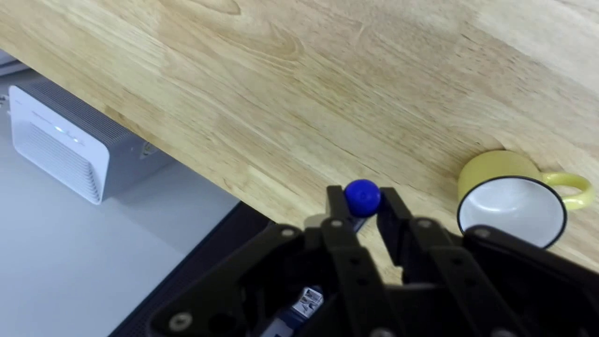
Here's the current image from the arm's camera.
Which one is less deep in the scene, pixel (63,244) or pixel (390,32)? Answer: Pixel (390,32)
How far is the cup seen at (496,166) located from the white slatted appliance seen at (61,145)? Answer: 108.6 centimeters
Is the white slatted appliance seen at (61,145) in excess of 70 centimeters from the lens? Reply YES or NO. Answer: YES
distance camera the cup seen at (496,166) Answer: 36.1 centimeters
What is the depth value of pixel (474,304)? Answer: 8.0 centimeters
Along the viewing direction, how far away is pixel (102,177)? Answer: 97.5 centimeters
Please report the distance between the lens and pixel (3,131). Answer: 111.0 centimeters
